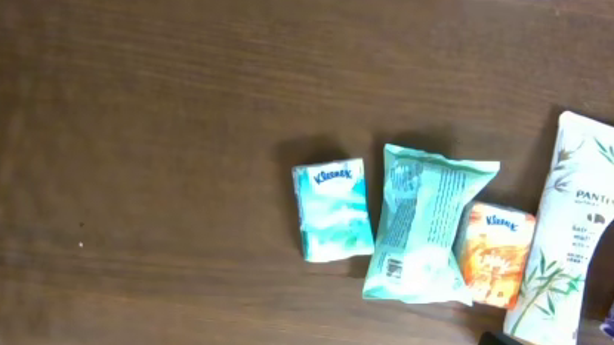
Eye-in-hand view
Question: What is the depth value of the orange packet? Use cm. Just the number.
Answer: 37.5

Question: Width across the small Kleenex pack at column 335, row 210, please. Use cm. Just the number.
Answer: 5.3

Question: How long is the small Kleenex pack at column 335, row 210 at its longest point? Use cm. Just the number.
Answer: 7.5

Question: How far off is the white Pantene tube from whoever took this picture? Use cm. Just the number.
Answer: 36.0

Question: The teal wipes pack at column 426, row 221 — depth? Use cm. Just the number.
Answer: 35.6

